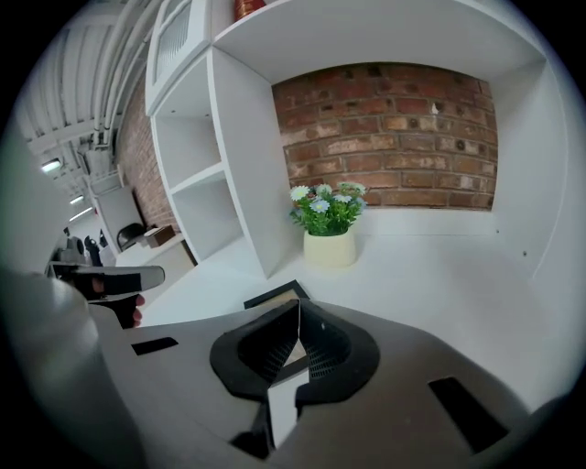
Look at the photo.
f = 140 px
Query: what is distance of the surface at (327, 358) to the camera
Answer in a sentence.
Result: The estimated depth of the surface at (327, 358) from the camera is 6.5 cm.
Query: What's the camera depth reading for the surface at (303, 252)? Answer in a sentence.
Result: Looking through the camera, the surface at (303, 252) is about 36.4 cm away.
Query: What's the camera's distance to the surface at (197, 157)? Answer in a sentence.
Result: Seen from the camera, the surface at (197, 157) lies at a depth of 36.5 cm.
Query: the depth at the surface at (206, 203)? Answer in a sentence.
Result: The depth of the surface at (206, 203) is 41.7 cm.
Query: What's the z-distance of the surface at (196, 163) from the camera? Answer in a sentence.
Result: By my estimate, the surface at (196, 163) is 36.6 cm from the camera.
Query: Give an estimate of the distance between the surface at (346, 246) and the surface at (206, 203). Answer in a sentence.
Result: The surface at (346, 246) and the surface at (206, 203) sit about 45.7 cm from each other.
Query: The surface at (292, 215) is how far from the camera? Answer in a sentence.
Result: The range from the camera to the surface at (292, 215) is 33.5 cm.
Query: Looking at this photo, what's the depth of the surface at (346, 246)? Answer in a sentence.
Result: By my estimate, the surface at (346, 246) is 28.2 cm from the camera.
